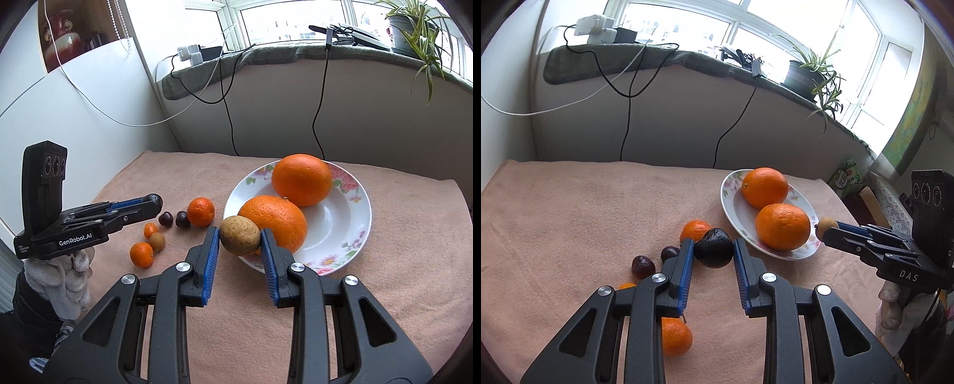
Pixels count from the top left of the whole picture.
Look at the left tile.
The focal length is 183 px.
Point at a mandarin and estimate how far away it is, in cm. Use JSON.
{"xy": [201, 212], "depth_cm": 23.7}
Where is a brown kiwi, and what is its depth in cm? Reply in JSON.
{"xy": [240, 239], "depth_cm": 11.2}
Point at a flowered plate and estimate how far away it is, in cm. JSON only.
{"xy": [352, 224], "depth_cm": 17.5}
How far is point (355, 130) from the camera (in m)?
0.340
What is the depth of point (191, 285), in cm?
6.9
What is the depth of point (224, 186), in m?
0.307
